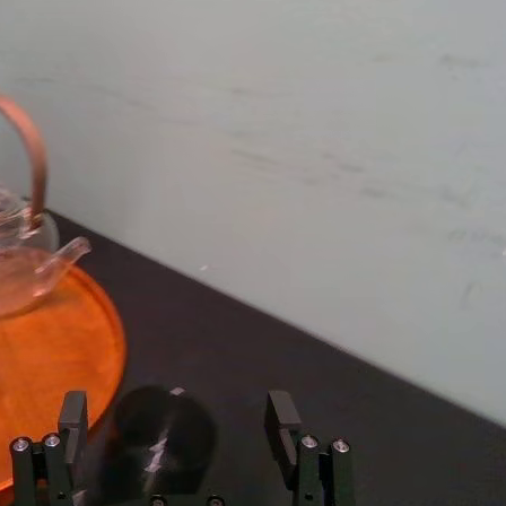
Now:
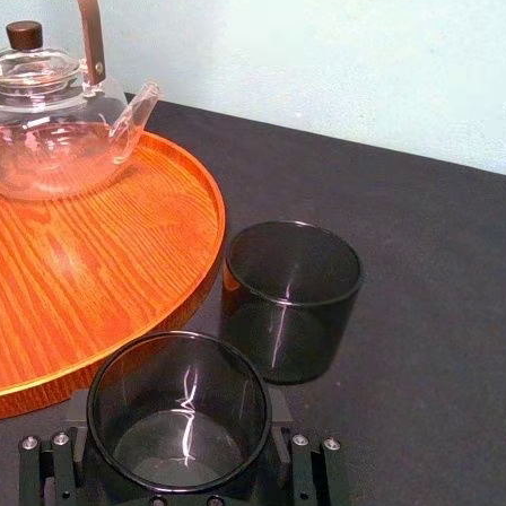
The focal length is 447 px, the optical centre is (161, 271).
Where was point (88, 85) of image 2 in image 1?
[26, 229]
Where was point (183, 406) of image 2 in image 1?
out of view
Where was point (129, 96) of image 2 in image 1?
[62, 218]
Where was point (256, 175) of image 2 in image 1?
[158, 320]
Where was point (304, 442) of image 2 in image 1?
on the gripper
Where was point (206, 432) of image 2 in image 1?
out of view
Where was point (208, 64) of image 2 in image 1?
[135, 210]
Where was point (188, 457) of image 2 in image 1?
out of view
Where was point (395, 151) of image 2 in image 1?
[273, 316]
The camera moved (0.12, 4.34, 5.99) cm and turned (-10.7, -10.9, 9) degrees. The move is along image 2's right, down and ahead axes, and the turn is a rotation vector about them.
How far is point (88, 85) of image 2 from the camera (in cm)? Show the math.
Same point in image 1: (26, 229)
Lens distortion: small
Corrected for the turn = (26, 229) rotated by (10.7, 10.9, -9) degrees = (101, 161)
Parallax in y = 161 - 85 = 76 px
Pixels from centre = 161 - 271 = -110 px
Depth = (focal length · move down - pixels from centre · move ahead) / parallax = (447 · 4.34 - (-110) · 5.99) / 76 = (1939.98 - (-658.9)) / 76 = 2598.88 / 76 = 34.2 cm
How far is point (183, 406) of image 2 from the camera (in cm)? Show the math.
Same point in image 1: out of view, so can't triangulate
Depth ≈ 20.0 cm
